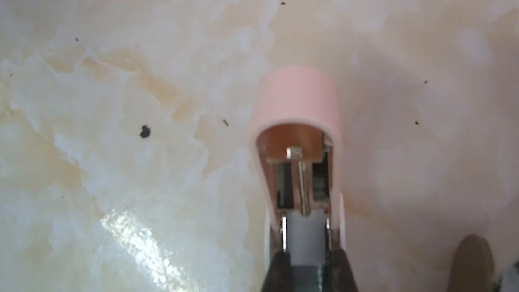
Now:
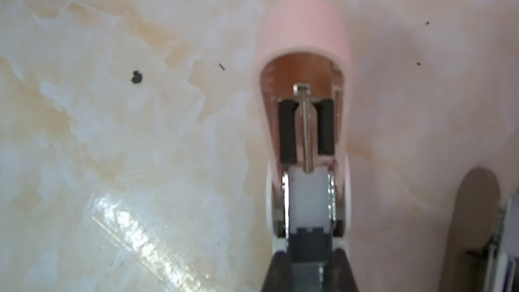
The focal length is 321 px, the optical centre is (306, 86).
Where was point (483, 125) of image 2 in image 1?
[481, 187]
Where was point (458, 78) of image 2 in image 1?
[456, 138]
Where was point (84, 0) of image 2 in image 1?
[98, 55]
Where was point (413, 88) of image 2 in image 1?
[412, 147]
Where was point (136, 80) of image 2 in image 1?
[144, 134]
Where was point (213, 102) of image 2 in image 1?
[217, 157]
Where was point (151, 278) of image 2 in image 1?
out of view
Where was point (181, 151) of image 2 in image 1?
[185, 206]
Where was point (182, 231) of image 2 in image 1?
[185, 286]
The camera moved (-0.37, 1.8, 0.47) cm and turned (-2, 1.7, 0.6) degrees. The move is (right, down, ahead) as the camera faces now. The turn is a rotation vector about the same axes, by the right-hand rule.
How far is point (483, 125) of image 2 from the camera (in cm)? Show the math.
Same point in image 1: (481, 187)
Lens distortion: small, but non-square pixels can throw off triangulation
Depth by eye ~ 12.8 cm
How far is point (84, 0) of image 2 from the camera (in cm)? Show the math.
Same point in image 1: (98, 55)
Lens distortion: small, but non-square pixels can throw off triangulation
Depth by eye ~ 14.3 cm
